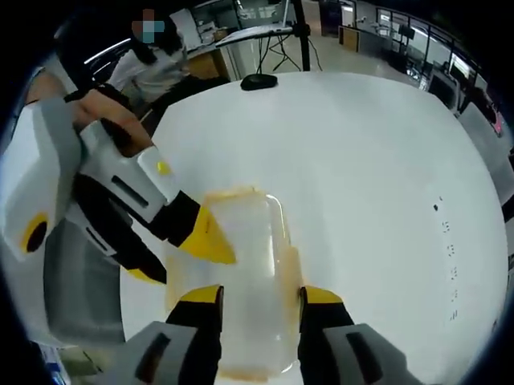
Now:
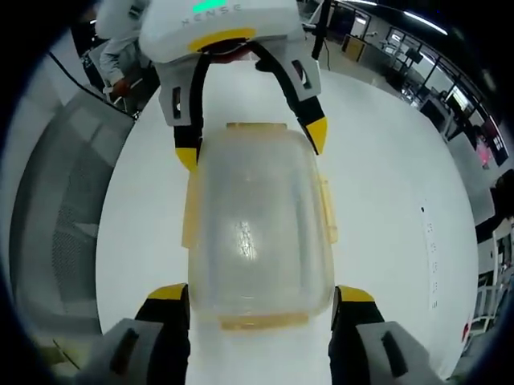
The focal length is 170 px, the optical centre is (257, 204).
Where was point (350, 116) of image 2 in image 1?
[346, 119]
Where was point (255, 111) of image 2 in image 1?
[244, 137]
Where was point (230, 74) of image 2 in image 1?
[222, 101]
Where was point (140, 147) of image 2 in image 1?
hidden
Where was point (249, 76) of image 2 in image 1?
[239, 99]
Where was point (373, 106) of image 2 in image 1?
[374, 99]
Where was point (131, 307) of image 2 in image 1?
[148, 322]
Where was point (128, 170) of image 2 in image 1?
hidden
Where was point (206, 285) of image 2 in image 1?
hidden
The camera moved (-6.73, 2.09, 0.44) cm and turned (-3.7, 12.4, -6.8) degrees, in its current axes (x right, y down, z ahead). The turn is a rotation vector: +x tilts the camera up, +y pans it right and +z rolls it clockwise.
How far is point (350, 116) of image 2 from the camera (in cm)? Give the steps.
Match in image 1: (346, 119)
Lens distortion: too large to triangulate
Depth ~ 29.6 cm
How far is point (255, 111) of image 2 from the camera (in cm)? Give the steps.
Match in image 1: (244, 137)
Lens distortion: too large to triangulate
Depth ~ 27.2 cm
